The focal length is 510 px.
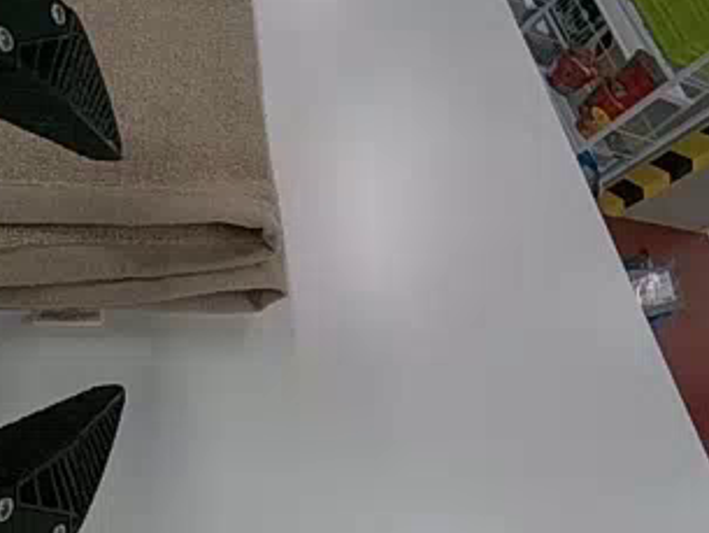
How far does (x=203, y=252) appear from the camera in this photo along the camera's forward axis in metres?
0.228

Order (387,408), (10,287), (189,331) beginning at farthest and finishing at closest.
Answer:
(387,408), (189,331), (10,287)

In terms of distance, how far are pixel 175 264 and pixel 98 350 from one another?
5.0 cm

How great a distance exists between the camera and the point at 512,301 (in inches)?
14.52

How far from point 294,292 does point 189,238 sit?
0.071 m

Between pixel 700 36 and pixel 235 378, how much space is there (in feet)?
4.882

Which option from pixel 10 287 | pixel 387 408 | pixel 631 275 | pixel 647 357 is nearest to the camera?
pixel 10 287

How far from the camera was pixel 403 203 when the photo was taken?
14.04 inches

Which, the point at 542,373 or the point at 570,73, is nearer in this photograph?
the point at 542,373

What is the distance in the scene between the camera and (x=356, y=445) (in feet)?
0.845

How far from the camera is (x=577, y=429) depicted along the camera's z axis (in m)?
0.344

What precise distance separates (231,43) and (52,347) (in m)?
0.210

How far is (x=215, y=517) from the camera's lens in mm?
209

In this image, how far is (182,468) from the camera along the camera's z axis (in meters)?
0.210

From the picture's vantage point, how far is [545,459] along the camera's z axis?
31.8cm

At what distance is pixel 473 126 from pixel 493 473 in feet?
0.937

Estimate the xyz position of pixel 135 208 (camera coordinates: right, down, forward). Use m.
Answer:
(-0.098, -0.026, 0.218)

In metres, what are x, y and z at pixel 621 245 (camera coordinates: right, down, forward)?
(1.137, -0.089, 2.241)

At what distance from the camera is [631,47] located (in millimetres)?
1781

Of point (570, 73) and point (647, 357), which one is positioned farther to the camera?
point (570, 73)

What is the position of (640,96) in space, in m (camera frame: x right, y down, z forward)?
(0.792, -0.473, 1.463)

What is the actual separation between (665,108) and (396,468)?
1.718 meters

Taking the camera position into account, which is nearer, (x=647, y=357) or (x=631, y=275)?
(x=647, y=357)
